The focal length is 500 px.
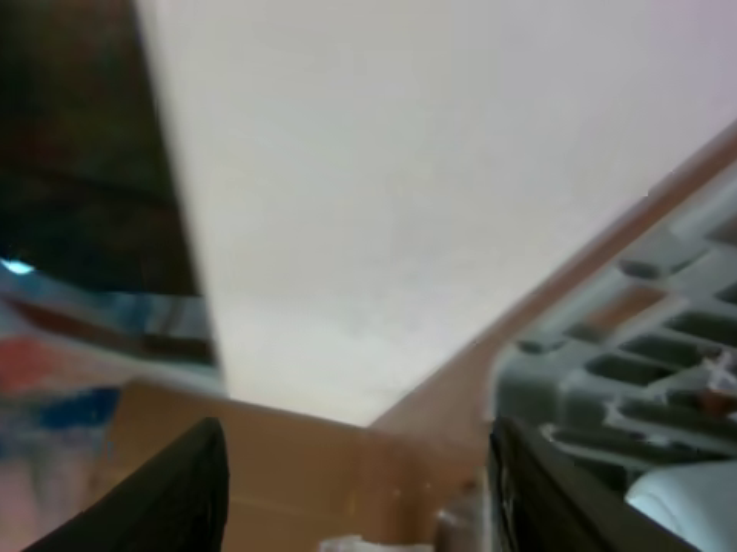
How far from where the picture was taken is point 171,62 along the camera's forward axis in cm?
32.6

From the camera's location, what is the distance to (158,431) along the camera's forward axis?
116.6cm

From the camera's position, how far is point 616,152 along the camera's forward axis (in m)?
0.336

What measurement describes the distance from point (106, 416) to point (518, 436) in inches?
50.90

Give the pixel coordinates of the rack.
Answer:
(722, 353)

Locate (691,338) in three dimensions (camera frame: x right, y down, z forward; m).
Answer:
(0.156, 0.030, 0.245)

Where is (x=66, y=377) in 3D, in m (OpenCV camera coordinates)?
(-0.730, 0.247, 1.170)

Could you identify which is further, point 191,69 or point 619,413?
point 191,69

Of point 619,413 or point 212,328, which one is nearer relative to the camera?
point 619,413

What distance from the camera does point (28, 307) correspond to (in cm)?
105.0

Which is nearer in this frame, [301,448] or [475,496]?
[475,496]

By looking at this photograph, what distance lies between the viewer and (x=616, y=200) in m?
0.378

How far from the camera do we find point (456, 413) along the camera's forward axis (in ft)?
2.133

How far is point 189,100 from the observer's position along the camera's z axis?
0.355 m

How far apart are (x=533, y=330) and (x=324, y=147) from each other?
204 millimetres

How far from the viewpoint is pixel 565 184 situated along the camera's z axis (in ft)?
1.213

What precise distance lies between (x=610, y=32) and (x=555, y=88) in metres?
0.042

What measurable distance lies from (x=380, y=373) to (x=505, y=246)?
0.456 metres
